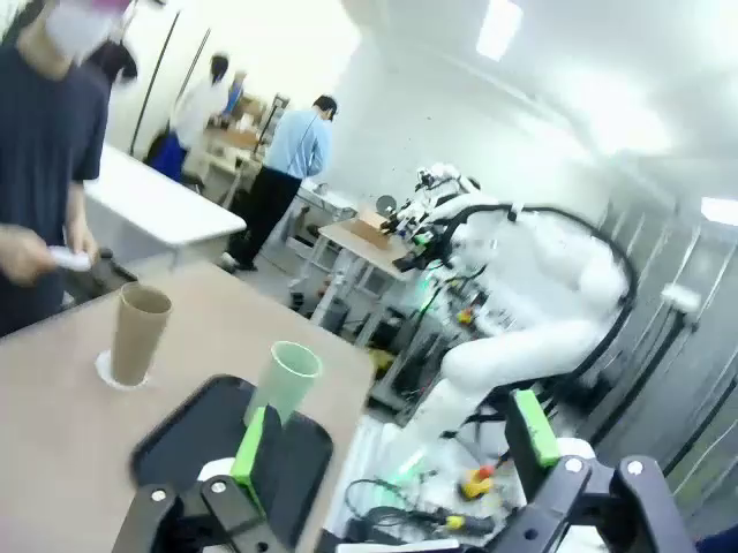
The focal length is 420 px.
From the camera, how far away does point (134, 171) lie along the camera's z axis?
162.2 centimetres

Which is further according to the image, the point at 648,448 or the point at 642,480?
the point at 648,448

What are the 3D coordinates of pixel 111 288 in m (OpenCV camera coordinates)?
(-1.072, 0.039, 1.539)

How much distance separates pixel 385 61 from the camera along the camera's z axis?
15.812 ft

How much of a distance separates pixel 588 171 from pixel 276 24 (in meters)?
4.65

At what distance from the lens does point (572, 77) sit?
311.8 cm

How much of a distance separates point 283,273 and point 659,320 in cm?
376.9

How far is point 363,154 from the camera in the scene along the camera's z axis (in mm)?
5452

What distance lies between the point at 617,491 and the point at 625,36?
10.298 ft

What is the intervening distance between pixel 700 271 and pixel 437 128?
11.948ft

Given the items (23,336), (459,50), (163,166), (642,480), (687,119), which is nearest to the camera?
(642,480)

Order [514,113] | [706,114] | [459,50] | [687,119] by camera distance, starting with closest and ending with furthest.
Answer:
1. [706,114]
2. [687,119]
3. [459,50]
4. [514,113]

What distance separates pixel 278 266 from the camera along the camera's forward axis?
4.26 metres

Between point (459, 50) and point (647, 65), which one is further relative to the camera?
point (459, 50)

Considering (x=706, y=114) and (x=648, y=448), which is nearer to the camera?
(x=706, y=114)

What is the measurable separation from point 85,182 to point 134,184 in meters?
0.78

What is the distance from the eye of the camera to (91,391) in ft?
1.77

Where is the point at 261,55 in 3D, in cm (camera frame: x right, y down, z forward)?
(-140.9, -300.8, 496.2)

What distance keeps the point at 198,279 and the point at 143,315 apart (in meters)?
0.54

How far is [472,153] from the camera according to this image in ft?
17.21

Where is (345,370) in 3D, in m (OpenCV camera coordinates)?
(-0.052, 0.230, 1.040)

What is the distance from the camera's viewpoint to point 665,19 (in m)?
1.66

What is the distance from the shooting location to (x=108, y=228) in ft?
9.14
